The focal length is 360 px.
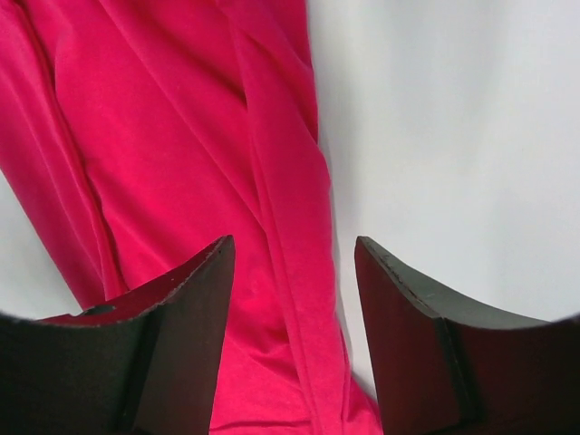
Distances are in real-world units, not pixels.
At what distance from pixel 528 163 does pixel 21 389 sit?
0.808 ft

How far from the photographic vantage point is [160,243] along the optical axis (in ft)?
0.812

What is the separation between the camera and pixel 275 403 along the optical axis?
0.885ft

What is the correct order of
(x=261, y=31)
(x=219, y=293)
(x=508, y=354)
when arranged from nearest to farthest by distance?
(x=508, y=354)
(x=219, y=293)
(x=261, y=31)

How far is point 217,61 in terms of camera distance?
0.213 metres

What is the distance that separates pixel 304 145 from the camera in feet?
0.689

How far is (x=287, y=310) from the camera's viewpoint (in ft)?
0.776

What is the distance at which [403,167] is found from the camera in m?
0.225

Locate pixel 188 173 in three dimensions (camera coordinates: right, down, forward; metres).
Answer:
(-0.069, -0.020, 0.239)

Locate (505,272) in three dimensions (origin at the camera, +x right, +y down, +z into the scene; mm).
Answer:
(142, 46, 230)

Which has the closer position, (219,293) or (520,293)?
(219,293)

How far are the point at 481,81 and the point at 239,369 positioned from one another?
0.823 feet

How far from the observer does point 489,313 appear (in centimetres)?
7.3

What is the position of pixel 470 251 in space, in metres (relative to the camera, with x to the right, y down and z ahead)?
(0.119, 0.032, 0.231)

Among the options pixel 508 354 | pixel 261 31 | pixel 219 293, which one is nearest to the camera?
pixel 508 354

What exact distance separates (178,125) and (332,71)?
10.4cm

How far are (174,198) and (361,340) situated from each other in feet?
0.545

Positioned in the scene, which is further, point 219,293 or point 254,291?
point 254,291

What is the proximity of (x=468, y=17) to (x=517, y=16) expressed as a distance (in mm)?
25

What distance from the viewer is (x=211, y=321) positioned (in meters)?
0.115

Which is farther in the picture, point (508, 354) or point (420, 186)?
point (420, 186)

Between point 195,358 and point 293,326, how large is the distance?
0.147 m

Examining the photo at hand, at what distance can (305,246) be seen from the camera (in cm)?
22.6
